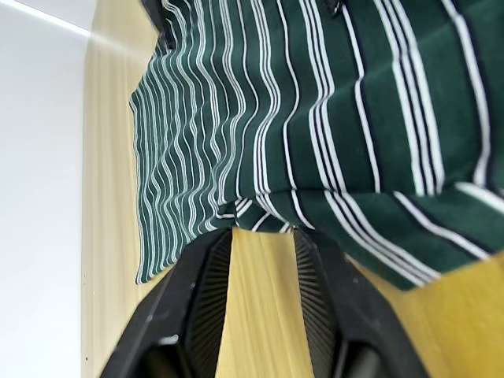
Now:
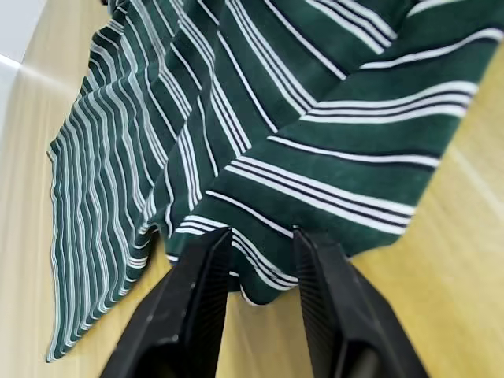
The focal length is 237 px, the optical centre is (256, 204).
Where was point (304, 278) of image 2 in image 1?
on the gripper
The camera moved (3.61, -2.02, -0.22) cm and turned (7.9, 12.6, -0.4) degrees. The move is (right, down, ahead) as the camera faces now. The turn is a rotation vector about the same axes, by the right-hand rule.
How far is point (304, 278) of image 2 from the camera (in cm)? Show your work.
Match in image 1: it moves with the camera, so can't triangulate
Depth by eye ≈ 7.9 cm
